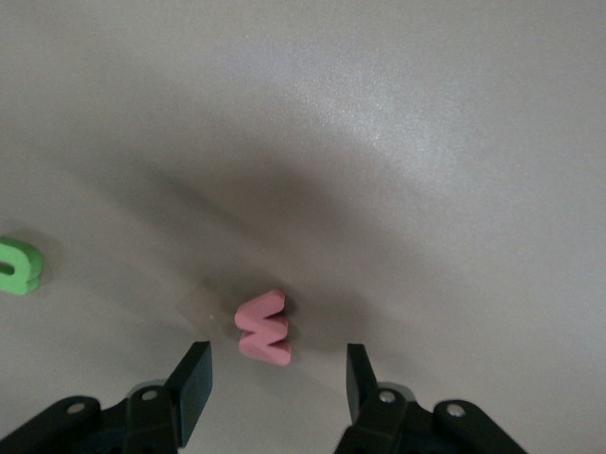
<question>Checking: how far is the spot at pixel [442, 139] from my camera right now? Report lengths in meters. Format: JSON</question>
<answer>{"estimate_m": 0.159}</answer>
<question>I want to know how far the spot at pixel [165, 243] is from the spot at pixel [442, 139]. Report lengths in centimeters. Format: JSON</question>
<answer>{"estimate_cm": 13.5}</answer>
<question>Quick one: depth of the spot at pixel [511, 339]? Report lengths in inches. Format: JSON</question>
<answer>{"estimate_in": 7.0}</answer>
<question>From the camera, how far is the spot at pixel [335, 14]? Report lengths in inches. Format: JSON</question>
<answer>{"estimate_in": 5.9}</answer>
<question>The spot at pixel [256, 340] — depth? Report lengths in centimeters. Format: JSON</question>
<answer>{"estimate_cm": 17.4}</answer>
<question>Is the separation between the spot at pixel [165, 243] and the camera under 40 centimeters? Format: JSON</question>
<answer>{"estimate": true}</answer>
